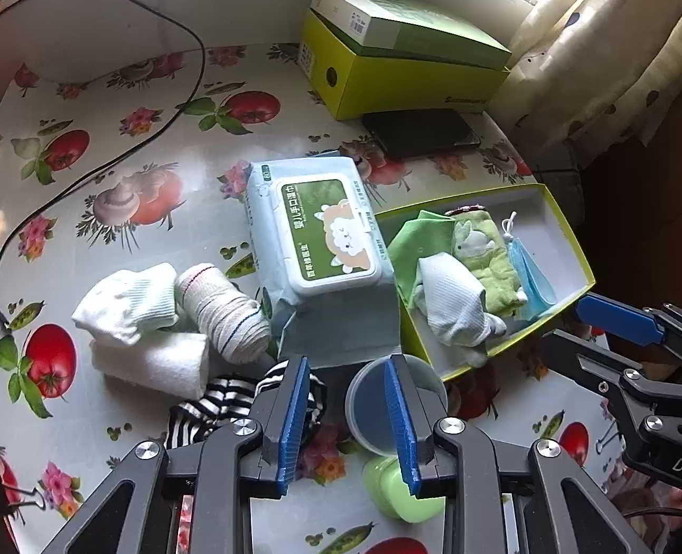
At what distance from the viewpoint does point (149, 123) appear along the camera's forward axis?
1.006 feet

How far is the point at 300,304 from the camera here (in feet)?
0.682

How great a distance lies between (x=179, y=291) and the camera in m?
0.217

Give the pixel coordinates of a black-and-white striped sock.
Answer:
[207,403]

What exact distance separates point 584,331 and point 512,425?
0.180 metres

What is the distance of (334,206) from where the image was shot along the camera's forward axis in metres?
0.234

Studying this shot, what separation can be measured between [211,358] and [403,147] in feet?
1.004

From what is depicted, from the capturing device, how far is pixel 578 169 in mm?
720

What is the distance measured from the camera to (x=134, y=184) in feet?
0.900

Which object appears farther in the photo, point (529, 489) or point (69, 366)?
point (69, 366)

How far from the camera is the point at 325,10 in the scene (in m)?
0.292

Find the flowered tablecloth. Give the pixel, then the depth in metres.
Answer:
(150, 152), 0.292 metres

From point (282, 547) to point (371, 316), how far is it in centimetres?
20.4

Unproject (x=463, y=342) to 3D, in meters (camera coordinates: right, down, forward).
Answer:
(0.097, 0.052, 0.243)

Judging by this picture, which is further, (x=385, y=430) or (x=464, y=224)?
(x=464, y=224)

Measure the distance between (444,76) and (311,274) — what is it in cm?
32.8

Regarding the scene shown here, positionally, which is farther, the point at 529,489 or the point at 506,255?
the point at 506,255

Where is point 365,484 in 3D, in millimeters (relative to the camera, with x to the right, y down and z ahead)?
(19, 164, 219)

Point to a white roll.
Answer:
(151, 364)

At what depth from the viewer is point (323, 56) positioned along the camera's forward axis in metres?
0.331

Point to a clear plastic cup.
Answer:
(373, 403)

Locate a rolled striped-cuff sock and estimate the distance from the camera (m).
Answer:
[225,314], 0.209 m
